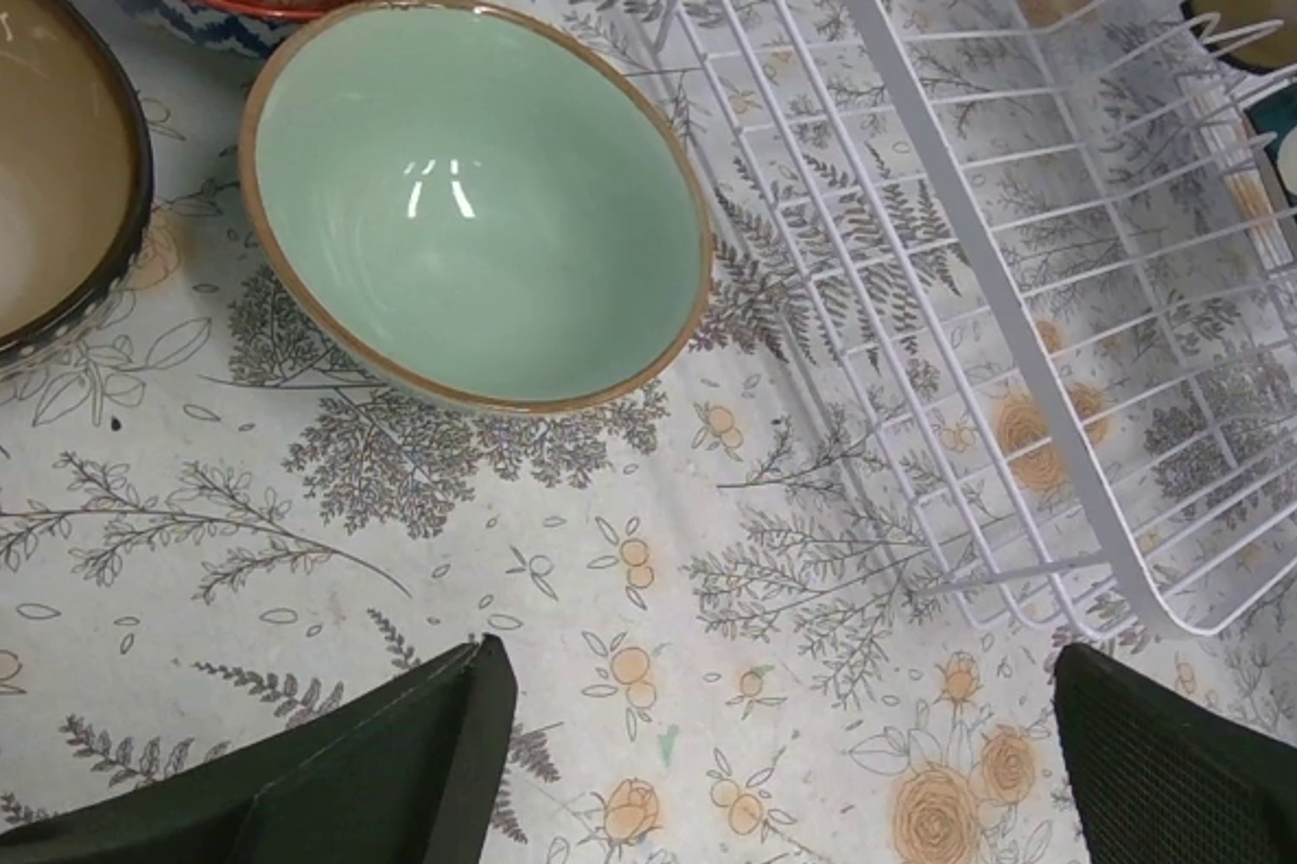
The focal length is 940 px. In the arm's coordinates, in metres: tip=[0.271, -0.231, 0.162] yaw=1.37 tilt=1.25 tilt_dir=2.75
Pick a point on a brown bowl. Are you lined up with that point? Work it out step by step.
Brown bowl: at (3, 130)
Spot straight below the gripper: (518, 743)
Offset right in the image ≈ -0.146 m
Offset up in the image ≈ 0.135 m
Image right, in the arm's axes = (cos(yaw), sin(yaw)) = (cos(1.37), sin(1.37)) = (0.199, 0.980)
Image up, in the arm's axes = (-sin(yaw), cos(yaw)) = (-0.980, 0.199)
Move = offset right × image right + offset up × image up = -0.146 × (0.199, 0.980) + 0.135 × (-0.980, 0.199) = (-0.161, -0.116) m
Target = tip + move = (0.271, -0.231) + (-0.161, -0.116) = (0.110, -0.347) m
Length of the move = √((-0.161)² + (-0.116)²) = 0.198 m
Lined up (within 0.02 m)? 0.198 ≥ 0.02, so no
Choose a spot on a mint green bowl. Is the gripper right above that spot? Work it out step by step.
Mint green bowl: at (473, 195)
Spot straight below the gripper: (518, 743)
Offset right in the image ≈ -0.034 m
Offset up in the image ≈ 0.172 m
Image right, in the arm's axes = (cos(yaw), sin(yaw)) = (cos(1.37), sin(1.37)) = (0.199, 0.980)
Image up, in the arm's axes = (-sin(yaw), cos(yaw)) = (-0.980, 0.199)
Move = offset right × image right + offset up × image up = -0.034 × (0.199, 0.980) + 0.172 × (-0.980, 0.199) = (-0.175, 0.001) m
Target = tip + move = (0.271, -0.231) + (-0.175, 0.001) = (0.096, -0.230) m
Length of the move = √((-0.175)² + 0.001²) = 0.175 m
Lined up (within 0.02 m)? 0.175 ≥ 0.02, so no
